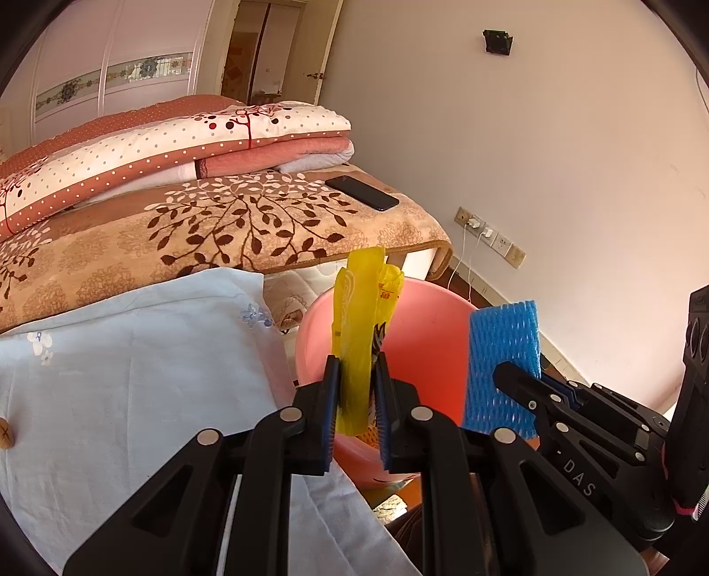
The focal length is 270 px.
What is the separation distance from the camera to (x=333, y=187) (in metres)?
0.54

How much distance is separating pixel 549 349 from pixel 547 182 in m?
0.75

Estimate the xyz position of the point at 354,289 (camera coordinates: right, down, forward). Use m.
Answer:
(-0.001, -0.001, 0.127)

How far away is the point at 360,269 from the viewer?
0.437 ft

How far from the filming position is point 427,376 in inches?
14.39

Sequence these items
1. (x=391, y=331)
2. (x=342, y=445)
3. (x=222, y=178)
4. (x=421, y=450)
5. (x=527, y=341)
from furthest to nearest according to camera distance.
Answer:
(x=222, y=178)
(x=391, y=331)
(x=342, y=445)
(x=527, y=341)
(x=421, y=450)

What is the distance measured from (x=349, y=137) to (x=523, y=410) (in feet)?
7.11

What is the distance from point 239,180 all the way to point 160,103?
121.7 centimetres

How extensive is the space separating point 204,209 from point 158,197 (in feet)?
0.39

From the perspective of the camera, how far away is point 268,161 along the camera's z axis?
525mm

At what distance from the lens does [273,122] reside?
45.7cm

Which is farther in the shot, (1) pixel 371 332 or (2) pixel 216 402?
(2) pixel 216 402

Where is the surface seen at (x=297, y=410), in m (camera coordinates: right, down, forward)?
(-0.019, 0.038, 0.081)

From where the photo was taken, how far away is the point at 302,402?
0.09m

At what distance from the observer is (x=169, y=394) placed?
0.18m

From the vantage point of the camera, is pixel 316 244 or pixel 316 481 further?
pixel 316 244

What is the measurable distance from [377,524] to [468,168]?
1.42 metres

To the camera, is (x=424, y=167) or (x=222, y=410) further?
(x=424, y=167)

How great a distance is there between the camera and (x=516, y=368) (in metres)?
0.14

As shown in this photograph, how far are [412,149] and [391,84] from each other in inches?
20.62

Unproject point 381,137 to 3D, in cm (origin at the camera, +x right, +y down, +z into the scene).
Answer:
(17.2, -104.4, 162.8)

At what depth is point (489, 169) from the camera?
1098mm

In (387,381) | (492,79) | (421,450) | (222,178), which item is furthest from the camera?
(492,79)
